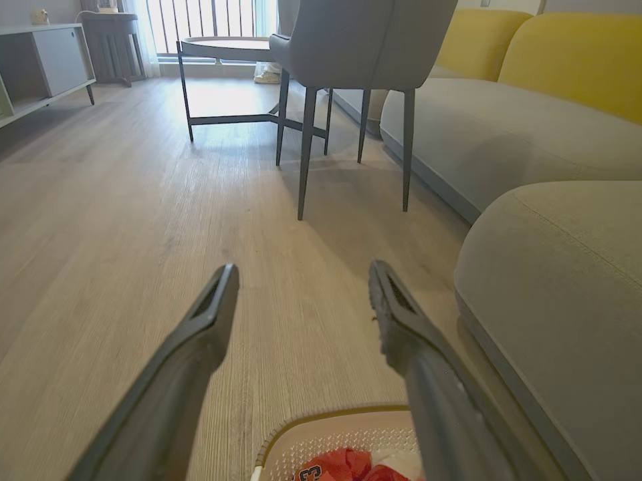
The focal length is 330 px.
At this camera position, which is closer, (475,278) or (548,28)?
(475,278)

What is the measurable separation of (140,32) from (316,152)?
2.71 m

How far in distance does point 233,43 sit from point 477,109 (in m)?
1.05

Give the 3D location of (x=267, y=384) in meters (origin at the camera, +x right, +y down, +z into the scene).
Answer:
(-0.099, 0.267, 0.610)

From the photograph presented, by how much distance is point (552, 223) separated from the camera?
48.8cm

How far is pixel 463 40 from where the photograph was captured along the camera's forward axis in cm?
192.5

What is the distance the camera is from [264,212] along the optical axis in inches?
44.32

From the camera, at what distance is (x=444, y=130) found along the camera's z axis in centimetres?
115.8

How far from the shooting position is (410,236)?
104.4 centimetres

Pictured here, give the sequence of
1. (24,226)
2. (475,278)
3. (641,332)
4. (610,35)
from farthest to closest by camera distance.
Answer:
(610,35)
(24,226)
(475,278)
(641,332)

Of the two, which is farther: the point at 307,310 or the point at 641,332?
the point at 307,310

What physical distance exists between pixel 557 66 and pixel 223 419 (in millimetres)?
1809

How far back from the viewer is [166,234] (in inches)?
39.35

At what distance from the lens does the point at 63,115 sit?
6.671 feet

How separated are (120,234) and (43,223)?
28.7 centimetres

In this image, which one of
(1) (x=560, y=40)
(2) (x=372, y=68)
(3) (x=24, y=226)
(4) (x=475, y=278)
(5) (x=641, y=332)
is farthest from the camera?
(1) (x=560, y=40)

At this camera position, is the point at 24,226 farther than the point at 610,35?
No

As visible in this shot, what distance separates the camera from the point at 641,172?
0.73 metres

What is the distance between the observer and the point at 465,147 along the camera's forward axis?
1.04m

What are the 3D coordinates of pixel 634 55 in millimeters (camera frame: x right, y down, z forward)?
(1108, -651, 1095)

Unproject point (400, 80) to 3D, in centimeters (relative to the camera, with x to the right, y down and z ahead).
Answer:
(22.7, -46.3, 92.8)

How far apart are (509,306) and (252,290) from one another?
0.55 metres

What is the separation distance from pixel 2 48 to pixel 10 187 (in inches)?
36.96
